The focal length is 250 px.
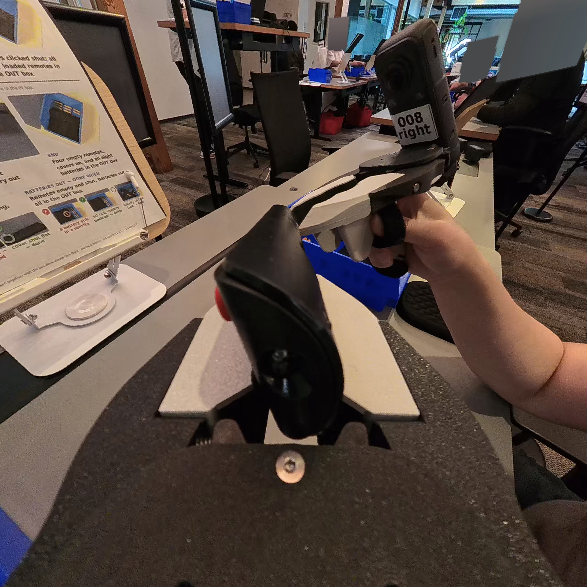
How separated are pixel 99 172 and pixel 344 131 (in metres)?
5.232

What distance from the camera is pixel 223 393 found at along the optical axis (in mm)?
67

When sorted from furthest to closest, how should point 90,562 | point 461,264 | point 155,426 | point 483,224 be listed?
point 483,224
point 461,264
point 155,426
point 90,562

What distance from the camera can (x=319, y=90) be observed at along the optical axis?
3.644 m

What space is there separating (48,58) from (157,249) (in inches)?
13.71

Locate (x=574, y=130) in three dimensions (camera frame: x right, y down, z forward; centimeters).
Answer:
(142.9, -83.2, 125.5)

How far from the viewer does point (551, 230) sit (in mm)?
2186

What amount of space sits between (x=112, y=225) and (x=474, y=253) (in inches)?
17.93

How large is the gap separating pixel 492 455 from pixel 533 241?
9.288 ft

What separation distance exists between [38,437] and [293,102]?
65.59 inches

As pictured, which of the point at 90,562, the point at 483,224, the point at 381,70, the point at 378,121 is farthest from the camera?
the point at 378,121

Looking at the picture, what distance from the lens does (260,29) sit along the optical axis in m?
1.865

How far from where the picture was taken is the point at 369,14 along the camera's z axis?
4.882m

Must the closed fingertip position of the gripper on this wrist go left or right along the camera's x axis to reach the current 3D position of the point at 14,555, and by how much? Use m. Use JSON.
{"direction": "left", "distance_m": 0.259}

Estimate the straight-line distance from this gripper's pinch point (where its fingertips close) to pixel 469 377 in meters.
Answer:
0.394

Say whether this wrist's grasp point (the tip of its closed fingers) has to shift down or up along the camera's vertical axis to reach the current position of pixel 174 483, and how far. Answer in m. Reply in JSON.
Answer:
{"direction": "down", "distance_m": 0.044}

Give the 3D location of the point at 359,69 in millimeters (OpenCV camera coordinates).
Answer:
(1121, -3770, 4151)

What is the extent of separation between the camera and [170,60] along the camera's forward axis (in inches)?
160.89

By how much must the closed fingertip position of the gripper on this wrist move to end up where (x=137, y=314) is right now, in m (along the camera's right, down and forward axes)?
(-0.279, 0.045, 0.297)

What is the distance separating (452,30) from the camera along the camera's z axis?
14.799 ft

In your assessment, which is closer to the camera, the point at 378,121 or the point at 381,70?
the point at 381,70

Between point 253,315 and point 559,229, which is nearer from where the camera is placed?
point 253,315

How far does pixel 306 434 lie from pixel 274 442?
29.0 centimetres

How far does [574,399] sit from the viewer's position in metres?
0.280

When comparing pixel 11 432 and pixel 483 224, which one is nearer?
pixel 11 432

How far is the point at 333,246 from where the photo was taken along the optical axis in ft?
0.824

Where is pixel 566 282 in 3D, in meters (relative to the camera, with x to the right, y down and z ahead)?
(1.871, -0.079, 1.687)
